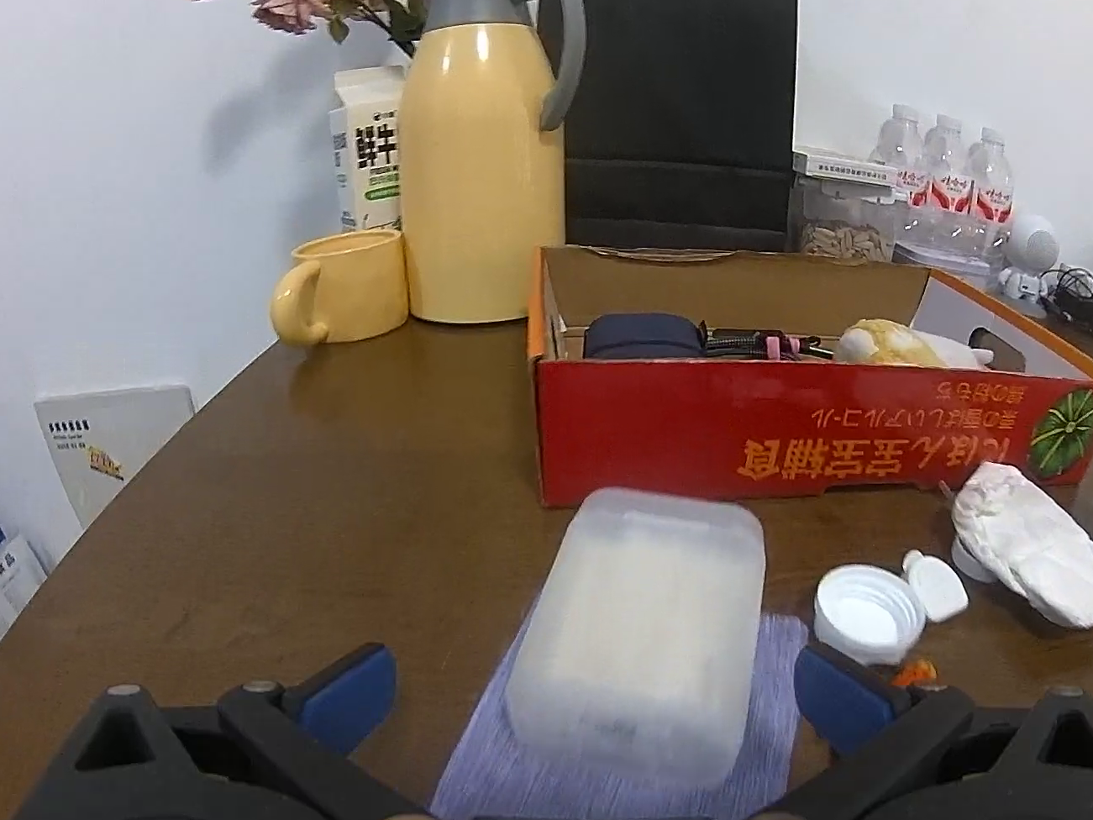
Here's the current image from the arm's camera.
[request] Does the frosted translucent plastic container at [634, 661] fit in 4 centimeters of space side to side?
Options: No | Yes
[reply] No
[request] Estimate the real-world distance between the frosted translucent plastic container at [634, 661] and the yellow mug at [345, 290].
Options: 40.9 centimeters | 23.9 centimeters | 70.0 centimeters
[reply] 40.9 centimeters
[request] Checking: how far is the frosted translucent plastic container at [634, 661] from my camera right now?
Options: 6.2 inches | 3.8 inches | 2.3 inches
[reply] 6.2 inches
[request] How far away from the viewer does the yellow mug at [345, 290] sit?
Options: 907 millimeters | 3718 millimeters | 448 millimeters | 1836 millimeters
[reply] 448 millimeters
